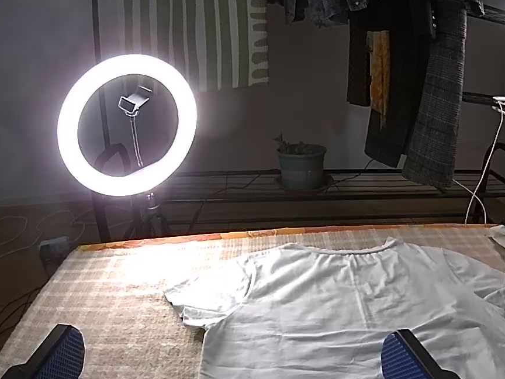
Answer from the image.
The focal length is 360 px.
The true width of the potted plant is 13 cm.
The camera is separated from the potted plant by 102 cm.
